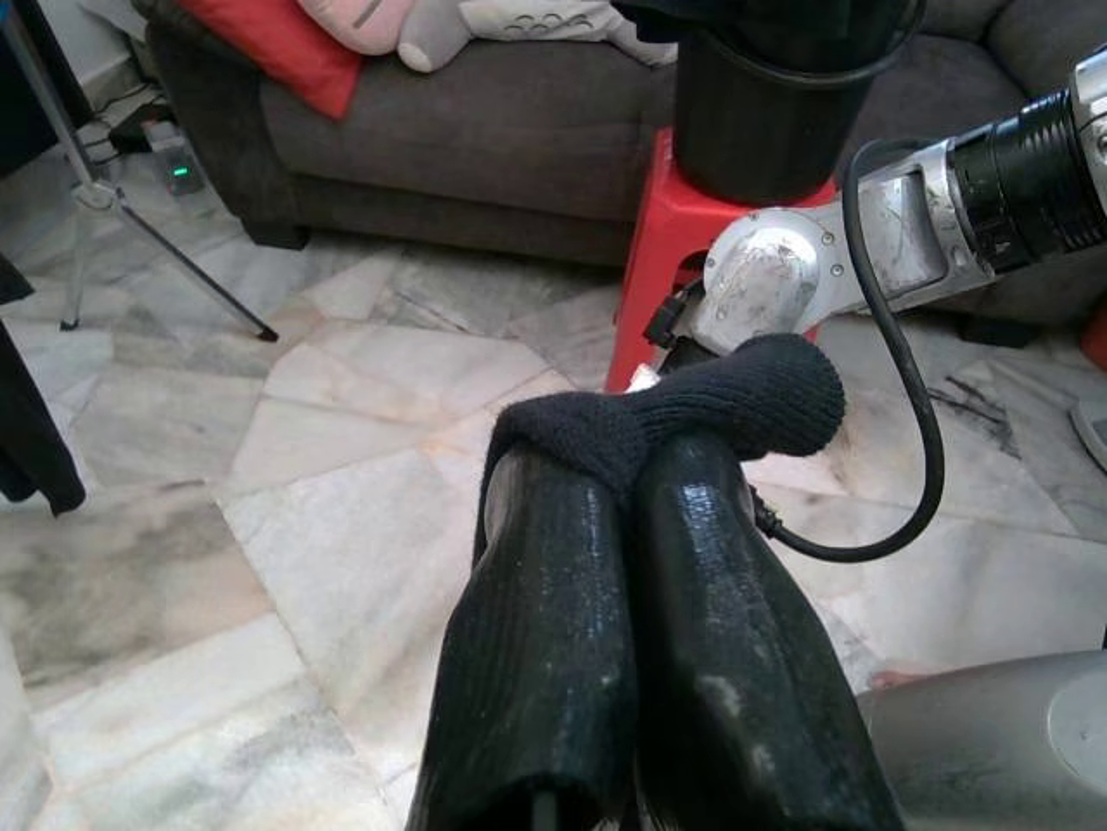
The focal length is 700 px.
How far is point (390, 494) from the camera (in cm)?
113.1
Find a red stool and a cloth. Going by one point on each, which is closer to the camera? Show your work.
Red stool: at (692, 225), depth ~ 94.6 cm
Cloth: at (692, 407), depth ~ 8.7 cm
Compare the depths: 8.7 < 94.6
Closer to the camera: cloth
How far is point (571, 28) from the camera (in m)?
1.175
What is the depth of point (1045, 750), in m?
0.251
